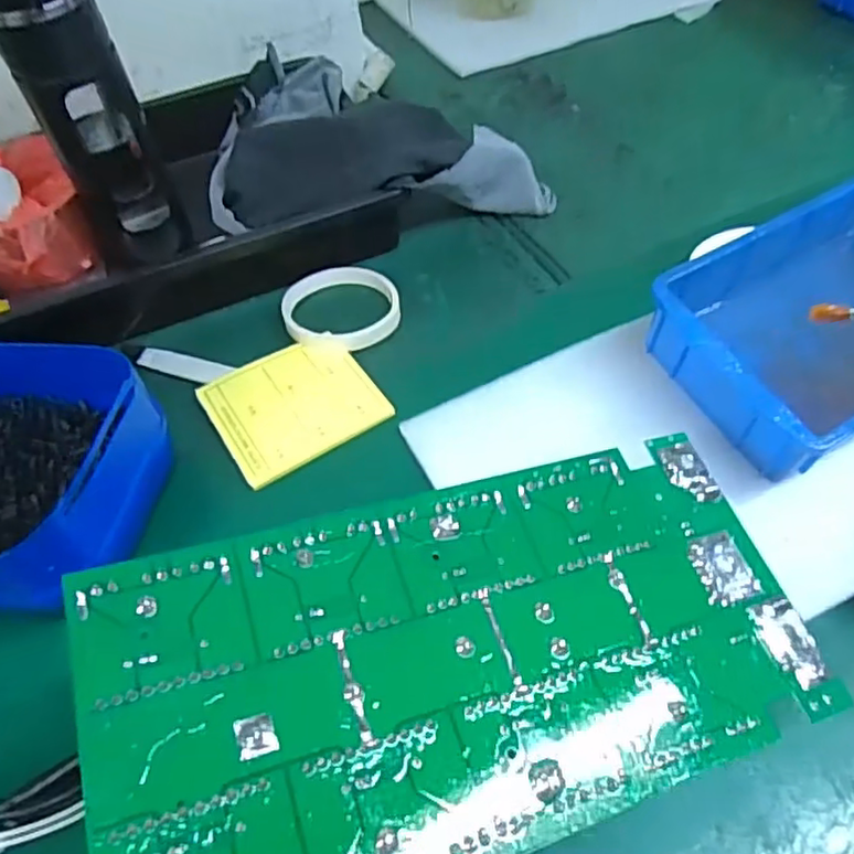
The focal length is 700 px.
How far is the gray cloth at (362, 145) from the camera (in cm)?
60.3
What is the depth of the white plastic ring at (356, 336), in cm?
52.4
